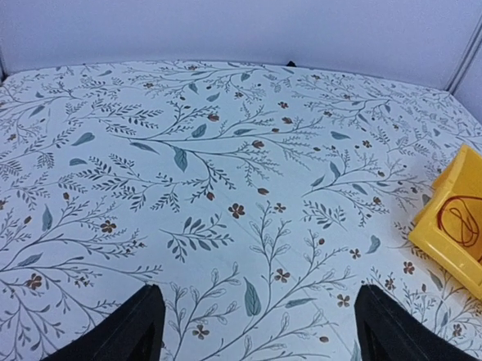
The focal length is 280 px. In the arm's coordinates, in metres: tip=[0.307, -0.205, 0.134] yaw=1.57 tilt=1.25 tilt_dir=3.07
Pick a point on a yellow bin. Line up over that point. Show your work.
Yellow bin: pixel (468, 227)
Where the gripper would land: (223, 345)
Gap right in the image ≈ 0.329 m
Gap up in the image ≈ 0.126 m
Image right, in the arm's axes = (cos(yaw), sin(yaw)) = (cos(1.57), sin(1.57)) = (0.001, 1.000)
Image up, in the arm's axes = (-sin(yaw), cos(yaw)) = (-1.000, 0.001)
Move = gap right × image right + gap up × image up = 0.329 × (0.001, 1.000) + 0.126 × (-1.000, 0.001) = (-0.126, 0.329) m
Goal = tip + move = (0.307, -0.205) + (-0.126, 0.329) = (0.181, 0.124) m
Distance to move = √((-0.126)² + 0.329²) = 0.352 m
Lined up already (within 0.02 m)? 0.352 ≥ 0.02, so no
